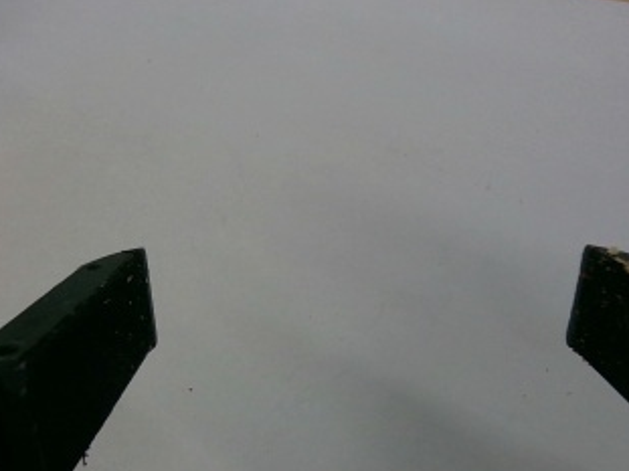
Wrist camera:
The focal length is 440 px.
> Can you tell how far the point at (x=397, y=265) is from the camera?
16.9 centimeters
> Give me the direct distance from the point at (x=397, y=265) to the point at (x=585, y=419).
7.7 centimeters
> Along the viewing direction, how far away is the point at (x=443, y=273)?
16.7 centimeters
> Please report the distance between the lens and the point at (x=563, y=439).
12.8 centimeters
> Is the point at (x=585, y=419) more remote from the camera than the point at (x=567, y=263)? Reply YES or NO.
NO
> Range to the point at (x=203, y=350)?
14.9 centimeters
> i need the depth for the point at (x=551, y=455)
12.5 centimeters
